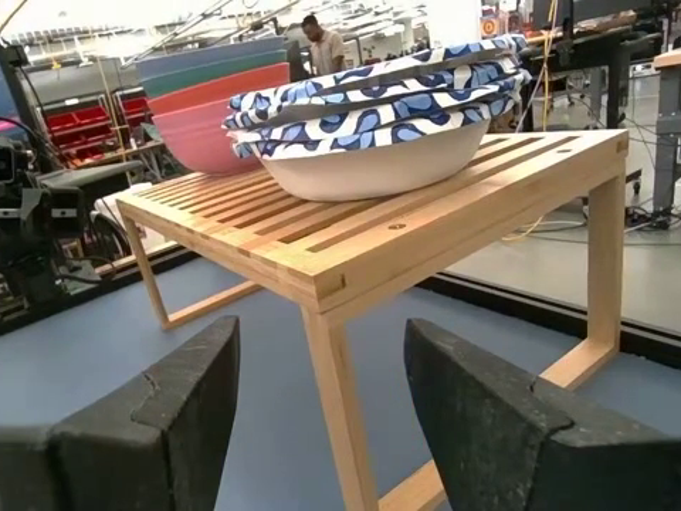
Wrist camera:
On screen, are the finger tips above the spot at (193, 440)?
Yes.
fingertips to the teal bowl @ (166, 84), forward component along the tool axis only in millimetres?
About 360 mm.
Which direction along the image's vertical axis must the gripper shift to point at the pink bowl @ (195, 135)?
I'd say up.
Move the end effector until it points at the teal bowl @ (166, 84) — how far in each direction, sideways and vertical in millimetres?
122 mm to the left and 59 mm up, roughly.
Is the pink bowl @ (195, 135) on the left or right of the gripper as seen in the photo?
left
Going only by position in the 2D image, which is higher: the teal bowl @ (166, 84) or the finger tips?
The teal bowl @ (166, 84) is higher in the 2D image.
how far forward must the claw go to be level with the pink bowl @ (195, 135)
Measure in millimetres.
The pink bowl @ (195, 135): 361 mm.
